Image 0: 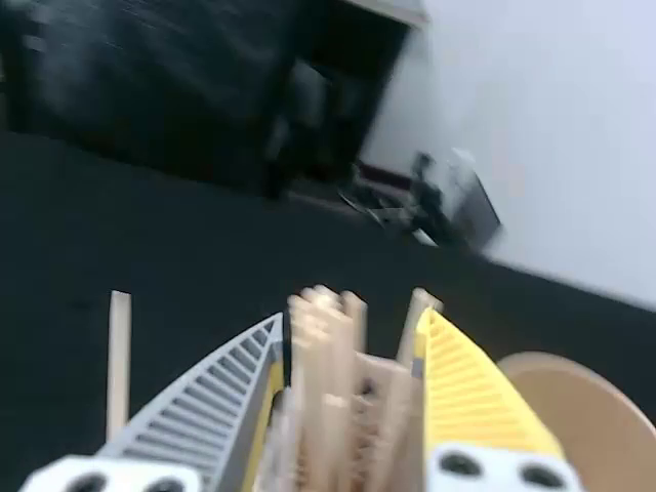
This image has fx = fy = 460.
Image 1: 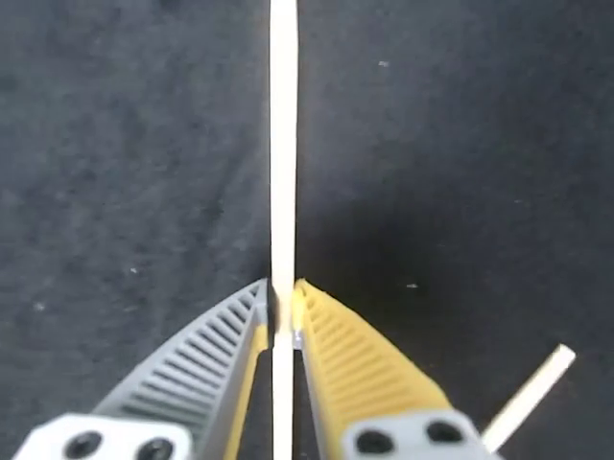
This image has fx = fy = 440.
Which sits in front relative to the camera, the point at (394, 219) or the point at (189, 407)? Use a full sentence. Between the point at (394, 219) and the point at (189, 407), the one closer to the camera is the point at (189, 407).
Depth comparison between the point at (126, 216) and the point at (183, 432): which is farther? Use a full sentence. Seen from the camera, of the point at (126, 216) and the point at (183, 432) the further one is the point at (126, 216).
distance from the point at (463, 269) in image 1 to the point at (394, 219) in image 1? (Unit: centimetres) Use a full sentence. The point at (394, 219) in image 1 lies at a distance from the point at (463, 269) in image 1 of about 2.9 cm.
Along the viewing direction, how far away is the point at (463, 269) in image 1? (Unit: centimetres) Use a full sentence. The distance from the camera to the point at (463, 269) in image 1 is 14.1 cm.
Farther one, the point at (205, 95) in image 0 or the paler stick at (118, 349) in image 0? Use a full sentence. From the camera's viewpoint, the farther of the point at (205, 95) in image 0 and the paler stick at (118, 349) in image 0 is the point at (205, 95) in image 0.
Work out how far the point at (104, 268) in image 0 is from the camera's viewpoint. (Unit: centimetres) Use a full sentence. The scene depth at the point at (104, 268) in image 0 is 38.4 cm.
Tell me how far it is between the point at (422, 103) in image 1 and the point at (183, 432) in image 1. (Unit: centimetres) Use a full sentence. Taking depth into account, the point at (422, 103) in image 1 and the point at (183, 432) in image 1 are 10.1 cm apart.
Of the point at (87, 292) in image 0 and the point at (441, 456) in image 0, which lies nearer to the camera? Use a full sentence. Looking at the point at (87, 292) in image 0 and the point at (441, 456) in image 0, the camera sits closer to the point at (441, 456) in image 0.
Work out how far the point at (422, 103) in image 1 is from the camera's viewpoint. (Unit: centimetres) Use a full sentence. The point at (422, 103) in image 1 sits 12.3 cm from the camera.
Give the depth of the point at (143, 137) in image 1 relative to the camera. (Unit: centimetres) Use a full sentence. Looking through the camera, the point at (143, 137) in image 1 is about 12.3 cm away.
